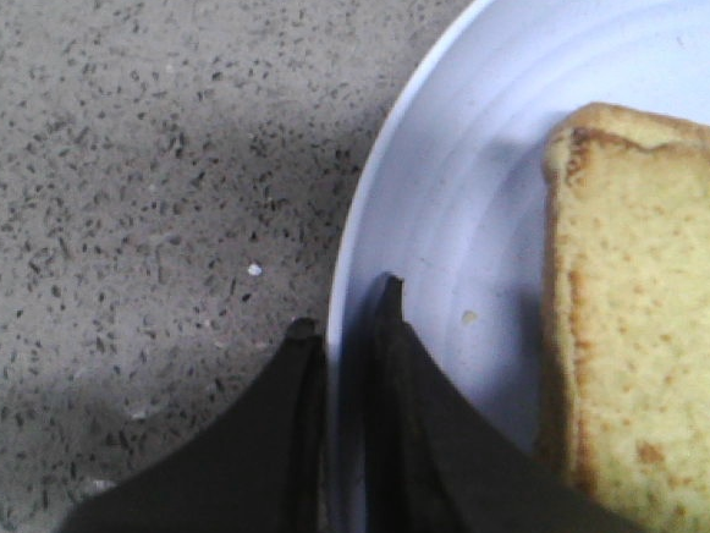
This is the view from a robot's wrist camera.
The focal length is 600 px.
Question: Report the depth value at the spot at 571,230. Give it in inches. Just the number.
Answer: 5.1

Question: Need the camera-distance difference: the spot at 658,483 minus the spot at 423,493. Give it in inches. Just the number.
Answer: 1.9

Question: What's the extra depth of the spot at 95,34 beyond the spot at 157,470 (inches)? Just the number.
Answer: 3.2

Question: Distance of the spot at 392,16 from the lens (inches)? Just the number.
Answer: 6.0

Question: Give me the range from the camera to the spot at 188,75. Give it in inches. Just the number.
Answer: 5.9

